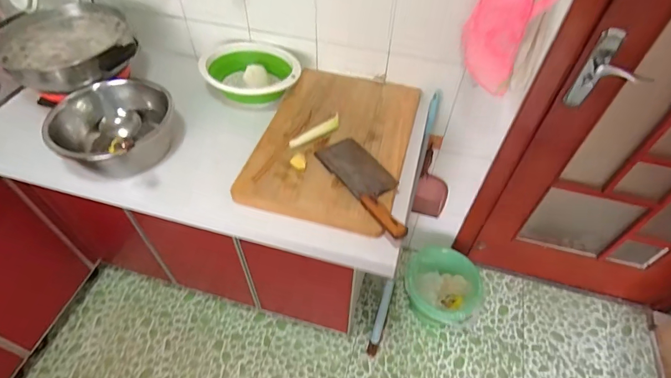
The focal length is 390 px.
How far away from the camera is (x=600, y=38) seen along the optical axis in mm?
803

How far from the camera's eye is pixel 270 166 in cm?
85.3

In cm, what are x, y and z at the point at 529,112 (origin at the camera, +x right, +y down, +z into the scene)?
(48.5, -19.2, 97.5)

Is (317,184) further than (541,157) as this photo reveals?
No

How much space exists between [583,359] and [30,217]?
1.805 m

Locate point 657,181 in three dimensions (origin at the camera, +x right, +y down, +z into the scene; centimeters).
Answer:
(84.6, -2.0, 102.7)

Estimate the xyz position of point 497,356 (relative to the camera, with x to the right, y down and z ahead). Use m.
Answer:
(0.549, 0.567, 1.314)

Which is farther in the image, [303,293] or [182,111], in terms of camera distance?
[303,293]

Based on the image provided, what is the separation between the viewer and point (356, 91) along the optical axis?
3.337ft

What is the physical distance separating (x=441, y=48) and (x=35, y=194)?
1201 millimetres

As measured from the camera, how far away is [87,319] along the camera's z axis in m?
1.329

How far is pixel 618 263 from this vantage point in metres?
1.278

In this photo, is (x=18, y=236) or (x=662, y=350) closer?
(x=18, y=236)

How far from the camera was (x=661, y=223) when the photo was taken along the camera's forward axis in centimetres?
110.2

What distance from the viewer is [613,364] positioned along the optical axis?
1.281 metres

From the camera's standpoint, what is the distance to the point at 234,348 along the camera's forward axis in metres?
1.303

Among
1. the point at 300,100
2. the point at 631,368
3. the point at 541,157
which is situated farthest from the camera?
the point at 631,368

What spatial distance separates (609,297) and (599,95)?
86.9 centimetres

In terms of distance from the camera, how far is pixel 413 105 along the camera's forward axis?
0.993 metres

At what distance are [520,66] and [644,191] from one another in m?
0.548

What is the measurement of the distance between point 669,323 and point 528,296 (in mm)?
415

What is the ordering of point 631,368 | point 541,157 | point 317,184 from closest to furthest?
point 317,184 < point 541,157 < point 631,368

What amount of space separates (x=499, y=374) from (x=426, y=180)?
68.8 cm
